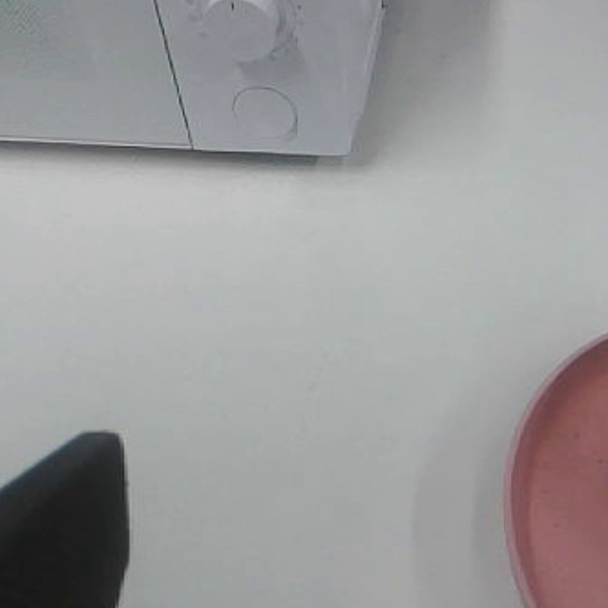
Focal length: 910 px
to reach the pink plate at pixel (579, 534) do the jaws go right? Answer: Yes.
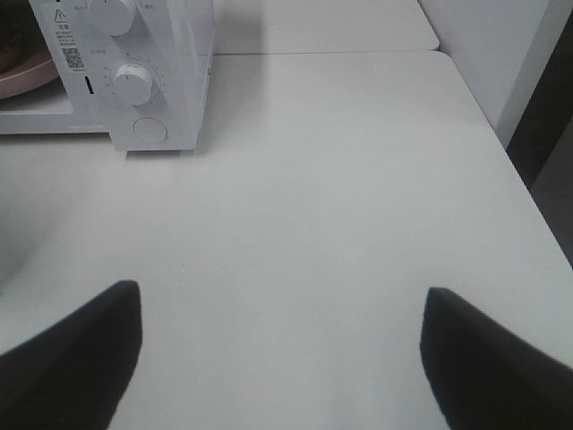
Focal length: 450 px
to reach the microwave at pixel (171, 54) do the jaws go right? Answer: No.
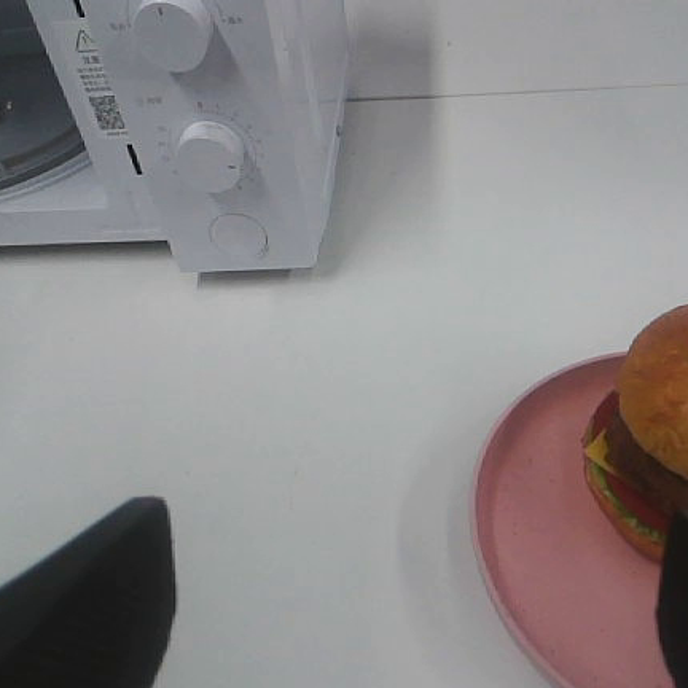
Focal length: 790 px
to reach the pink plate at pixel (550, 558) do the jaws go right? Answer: Yes.
